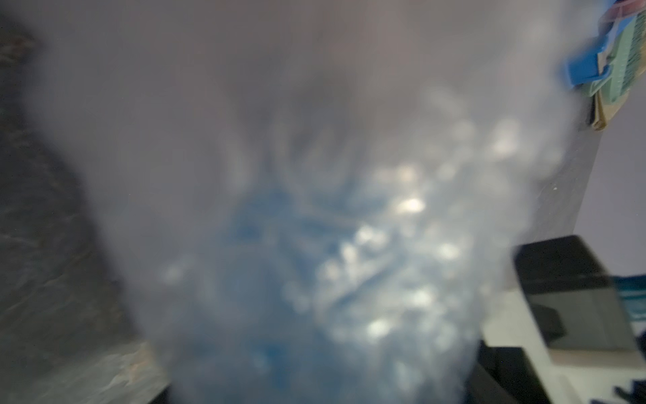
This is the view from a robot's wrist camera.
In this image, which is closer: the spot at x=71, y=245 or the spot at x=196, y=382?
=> spot at x=71, y=245
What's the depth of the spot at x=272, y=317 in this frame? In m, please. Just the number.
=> 0.118
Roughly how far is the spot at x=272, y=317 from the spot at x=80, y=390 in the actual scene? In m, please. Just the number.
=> 0.074
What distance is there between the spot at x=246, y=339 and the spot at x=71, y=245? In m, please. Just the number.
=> 0.066
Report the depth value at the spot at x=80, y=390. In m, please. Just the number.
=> 0.086
